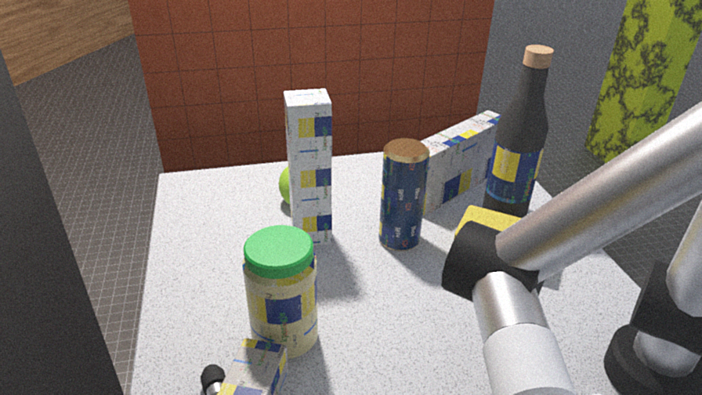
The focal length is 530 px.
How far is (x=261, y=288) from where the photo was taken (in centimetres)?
46.1

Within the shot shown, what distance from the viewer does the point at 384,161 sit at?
603 millimetres

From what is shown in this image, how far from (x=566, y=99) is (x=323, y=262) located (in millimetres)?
2349

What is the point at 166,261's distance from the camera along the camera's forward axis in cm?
63.4

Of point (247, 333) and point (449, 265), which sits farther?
point (247, 333)

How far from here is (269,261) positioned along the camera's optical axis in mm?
454

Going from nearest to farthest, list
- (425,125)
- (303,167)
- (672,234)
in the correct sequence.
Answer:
(303,167) → (425,125) → (672,234)

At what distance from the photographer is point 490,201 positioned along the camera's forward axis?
27.36 inches

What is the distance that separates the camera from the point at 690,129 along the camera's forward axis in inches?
13.08

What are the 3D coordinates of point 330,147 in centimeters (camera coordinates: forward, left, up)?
(58.8, 2.3, 5.5)

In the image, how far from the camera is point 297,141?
22.68 inches

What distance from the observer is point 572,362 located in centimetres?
52.0

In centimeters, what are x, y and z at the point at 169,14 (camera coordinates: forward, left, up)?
(78.4, 26.9, 27.1)

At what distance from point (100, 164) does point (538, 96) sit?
6.037 feet

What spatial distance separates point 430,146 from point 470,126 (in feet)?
0.28

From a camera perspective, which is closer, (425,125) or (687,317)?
(687,317)

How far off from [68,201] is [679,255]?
6.135 ft

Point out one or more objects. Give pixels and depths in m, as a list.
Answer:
- can [403,193]: 0.605 m
- plug [212,378]: 0.471 m
- jar [281,288]: 0.458 m
- bottle [520,139]: 0.627 m
